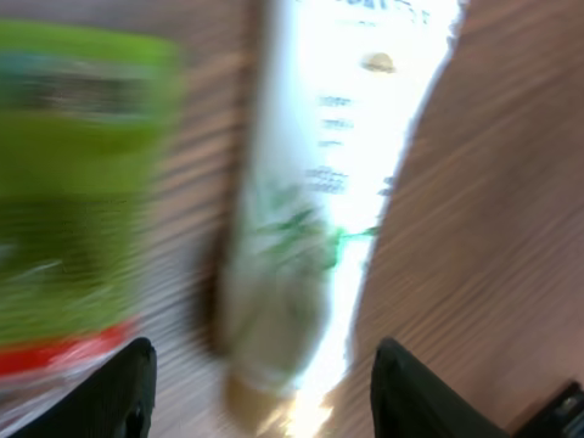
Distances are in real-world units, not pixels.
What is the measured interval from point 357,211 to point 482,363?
0.21 m

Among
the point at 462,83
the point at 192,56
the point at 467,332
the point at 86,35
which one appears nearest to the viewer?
the point at 86,35

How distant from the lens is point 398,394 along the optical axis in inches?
2.80

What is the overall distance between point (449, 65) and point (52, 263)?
168 millimetres

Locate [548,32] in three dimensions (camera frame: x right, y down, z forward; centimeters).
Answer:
(12.1, -8.9, 19.8)

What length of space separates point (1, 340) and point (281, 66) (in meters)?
0.10

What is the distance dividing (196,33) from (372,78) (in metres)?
0.06

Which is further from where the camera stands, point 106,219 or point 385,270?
point 385,270

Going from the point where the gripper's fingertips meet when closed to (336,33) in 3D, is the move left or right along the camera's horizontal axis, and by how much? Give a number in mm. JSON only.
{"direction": "right", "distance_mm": 21}

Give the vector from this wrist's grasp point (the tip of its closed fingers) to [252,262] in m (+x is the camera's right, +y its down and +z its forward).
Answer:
(-0.004, -0.019, 0.038)

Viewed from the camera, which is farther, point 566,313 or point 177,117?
point 566,313

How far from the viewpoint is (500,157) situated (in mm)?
211

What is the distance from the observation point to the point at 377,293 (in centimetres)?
19.8

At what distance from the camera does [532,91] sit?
0.21 m

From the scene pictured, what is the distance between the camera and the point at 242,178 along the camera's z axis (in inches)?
5.54

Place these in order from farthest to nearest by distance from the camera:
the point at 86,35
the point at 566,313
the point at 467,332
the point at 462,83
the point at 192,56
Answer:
the point at 566,313 > the point at 467,332 > the point at 462,83 > the point at 192,56 > the point at 86,35

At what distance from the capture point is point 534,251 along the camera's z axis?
258 millimetres

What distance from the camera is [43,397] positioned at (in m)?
0.10

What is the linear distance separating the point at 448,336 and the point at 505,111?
130mm

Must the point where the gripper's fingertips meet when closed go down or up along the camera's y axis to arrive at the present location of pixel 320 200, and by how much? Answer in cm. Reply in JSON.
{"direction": "up", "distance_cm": 4.0}

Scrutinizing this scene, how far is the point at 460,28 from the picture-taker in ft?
0.56

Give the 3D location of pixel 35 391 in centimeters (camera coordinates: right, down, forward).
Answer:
(-6.7, 4.5, 9.6)

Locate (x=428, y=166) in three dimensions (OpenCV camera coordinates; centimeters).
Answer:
(6.2, -2.4, 18.7)

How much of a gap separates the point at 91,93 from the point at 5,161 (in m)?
0.03

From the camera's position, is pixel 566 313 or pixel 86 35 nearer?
pixel 86 35

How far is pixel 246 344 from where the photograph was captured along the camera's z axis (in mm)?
139

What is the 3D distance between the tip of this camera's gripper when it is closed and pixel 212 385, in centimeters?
8.4
